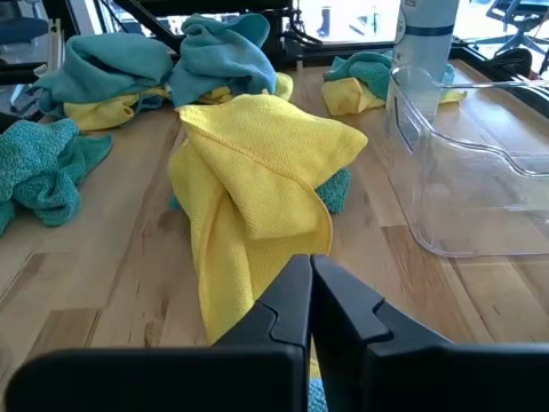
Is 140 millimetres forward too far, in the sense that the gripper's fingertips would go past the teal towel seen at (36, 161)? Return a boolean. false
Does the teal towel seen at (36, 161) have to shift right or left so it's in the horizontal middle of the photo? right
